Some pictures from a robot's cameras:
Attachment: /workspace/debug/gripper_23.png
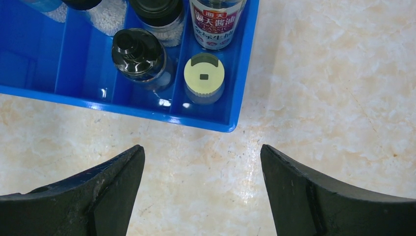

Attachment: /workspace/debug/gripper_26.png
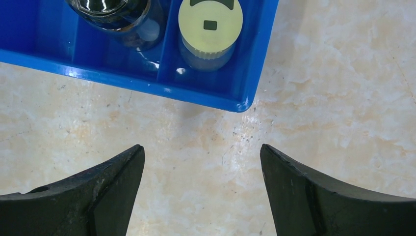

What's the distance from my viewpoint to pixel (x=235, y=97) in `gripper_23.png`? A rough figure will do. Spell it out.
Twenty-seven centimetres
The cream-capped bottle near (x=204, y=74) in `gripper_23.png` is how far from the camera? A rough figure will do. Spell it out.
Twenty-four centimetres
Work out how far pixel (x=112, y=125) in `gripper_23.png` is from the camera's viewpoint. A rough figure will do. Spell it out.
Thirty-six centimetres
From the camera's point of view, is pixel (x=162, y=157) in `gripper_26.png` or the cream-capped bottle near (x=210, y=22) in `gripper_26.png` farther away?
Pixel (x=162, y=157) in `gripper_26.png`
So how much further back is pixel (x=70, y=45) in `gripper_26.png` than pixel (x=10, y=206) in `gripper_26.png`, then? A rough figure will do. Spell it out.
Twenty-one centimetres
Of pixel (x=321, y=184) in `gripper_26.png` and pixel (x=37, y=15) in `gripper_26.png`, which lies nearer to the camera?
Pixel (x=321, y=184) in `gripper_26.png`
